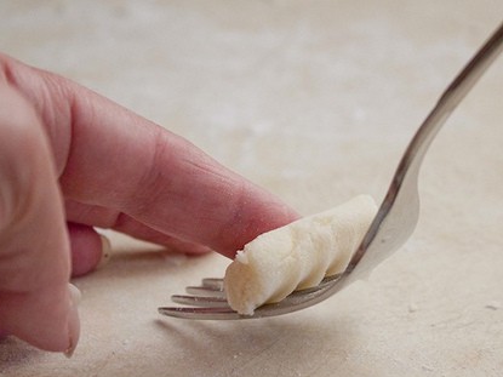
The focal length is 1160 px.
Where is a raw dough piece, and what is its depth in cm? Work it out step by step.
Pixel: (297, 255)
Edge pixels: (227, 296), (376, 209)
Apparent size = sqrt((376 - 227)^2 + (296 - 209)^2) = 173 px
Physical size: about 3.7 cm
Depth = focal length * physical size / apparent size = 1160 * 3.7 / 173 = 24.8 cm
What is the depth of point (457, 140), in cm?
33.4
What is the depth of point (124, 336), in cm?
25.6
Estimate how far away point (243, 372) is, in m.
0.24
